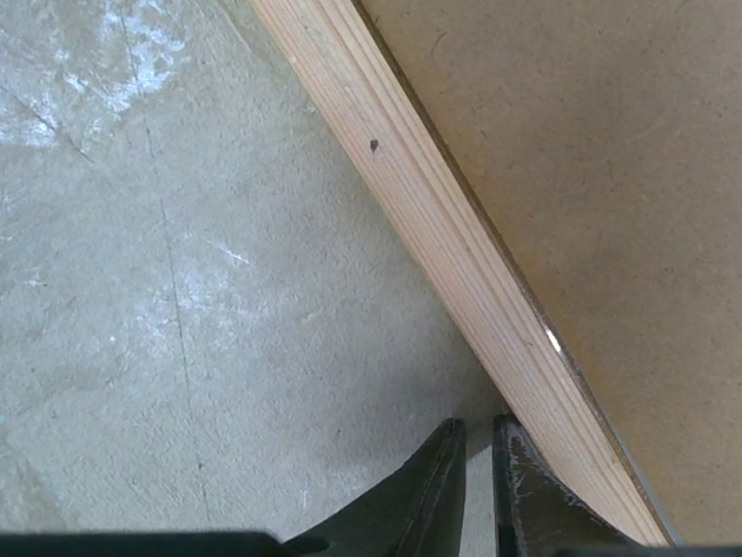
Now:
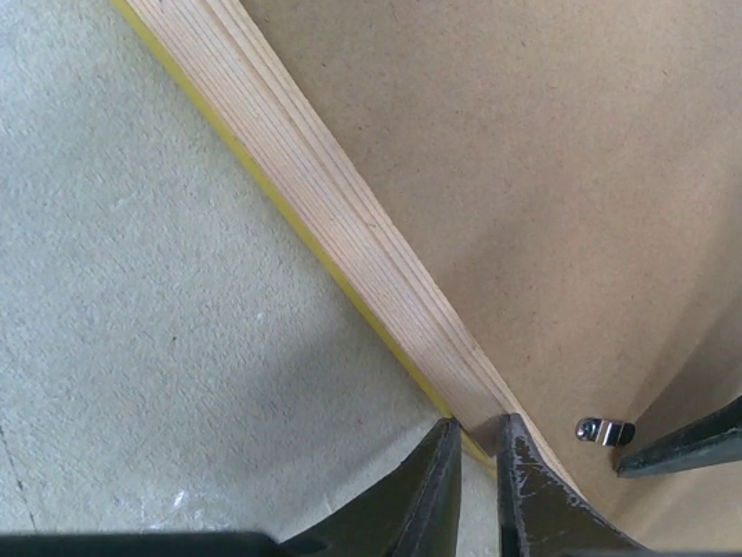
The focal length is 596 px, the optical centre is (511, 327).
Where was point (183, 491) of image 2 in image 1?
out of view
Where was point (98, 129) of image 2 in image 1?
[300, 258]
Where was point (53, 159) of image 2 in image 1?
[264, 282]
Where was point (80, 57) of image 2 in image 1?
[294, 201]
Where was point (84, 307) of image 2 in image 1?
[273, 401]
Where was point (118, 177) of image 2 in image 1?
[310, 297]
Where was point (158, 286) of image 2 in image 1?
[331, 387]
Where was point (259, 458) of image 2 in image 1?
hidden
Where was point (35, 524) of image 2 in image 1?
out of view
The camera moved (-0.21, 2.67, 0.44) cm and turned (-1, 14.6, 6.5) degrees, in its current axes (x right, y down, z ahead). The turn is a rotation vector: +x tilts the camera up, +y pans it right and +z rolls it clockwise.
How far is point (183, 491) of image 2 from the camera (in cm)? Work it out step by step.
Match in image 1: out of view, so can't triangulate
Depth by eye ~ 13.3 cm
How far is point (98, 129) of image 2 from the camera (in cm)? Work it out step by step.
Match in image 1: (300, 258)
Lens distortion: small
Corrected for the turn = (300, 258) rotated by (1, -14.6, -6.5) degrees = (99, 274)
Shift in y = 274 - 129 = 145 px
Pixels from centre = 274 - 327 = -53 px
Depth = (focal length * move down - pixels from centre * move ahead) / shift = (596 * 2.67 - (-53) * 0.44) / 145 = (1591.32 - (-23.32)) / 145 = 1614.64 / 145 = 11.1 cm
